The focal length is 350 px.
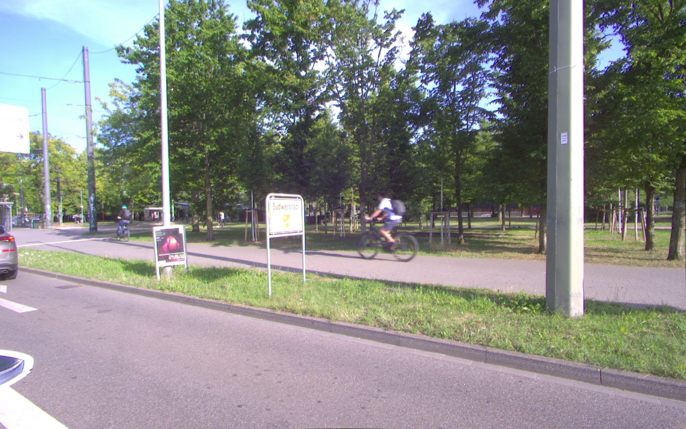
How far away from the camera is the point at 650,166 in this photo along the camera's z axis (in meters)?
9.53

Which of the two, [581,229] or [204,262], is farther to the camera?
[204,262]

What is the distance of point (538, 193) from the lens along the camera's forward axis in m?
9.67

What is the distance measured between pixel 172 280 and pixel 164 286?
21cm

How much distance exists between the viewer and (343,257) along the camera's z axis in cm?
1021

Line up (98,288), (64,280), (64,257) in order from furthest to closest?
(64,257)
(64,280)
(98,288)

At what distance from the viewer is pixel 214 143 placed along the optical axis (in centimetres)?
1704

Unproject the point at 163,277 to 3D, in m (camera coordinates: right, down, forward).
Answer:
(-4.17, 1.26, 8.15)

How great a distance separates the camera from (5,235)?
8801mm

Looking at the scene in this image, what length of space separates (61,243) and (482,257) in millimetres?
20744

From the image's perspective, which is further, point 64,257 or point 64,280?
point 64,257

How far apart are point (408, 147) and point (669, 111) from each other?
919cm

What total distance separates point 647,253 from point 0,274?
1797 cm

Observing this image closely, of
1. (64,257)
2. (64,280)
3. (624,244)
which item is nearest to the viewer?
(64,280)

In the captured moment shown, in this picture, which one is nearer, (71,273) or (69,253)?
(71,273)

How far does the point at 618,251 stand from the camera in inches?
429

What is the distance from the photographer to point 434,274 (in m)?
7.58

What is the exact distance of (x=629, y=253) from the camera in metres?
10.6

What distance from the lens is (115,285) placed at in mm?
7881

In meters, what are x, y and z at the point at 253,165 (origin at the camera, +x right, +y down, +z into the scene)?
(-4.21, -2.51, 16.46)

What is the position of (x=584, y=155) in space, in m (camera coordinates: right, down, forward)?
(3.13, -0.82, 4.56)

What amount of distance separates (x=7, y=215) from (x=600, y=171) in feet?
144

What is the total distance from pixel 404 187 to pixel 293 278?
9717 mm
